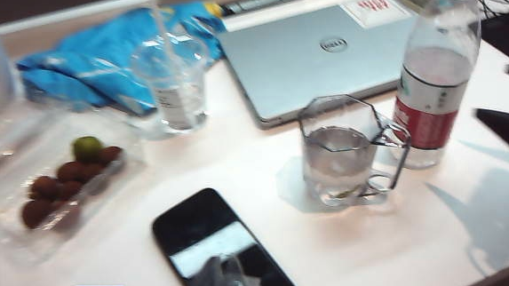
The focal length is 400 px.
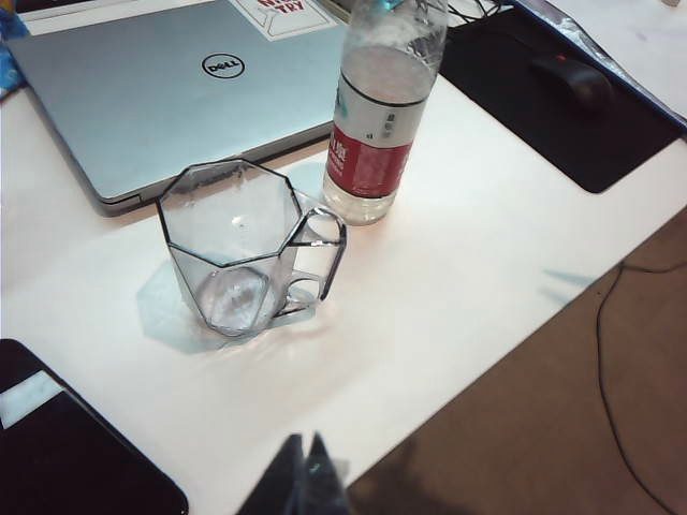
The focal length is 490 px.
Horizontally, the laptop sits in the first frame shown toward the right.
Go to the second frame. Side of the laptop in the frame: left.
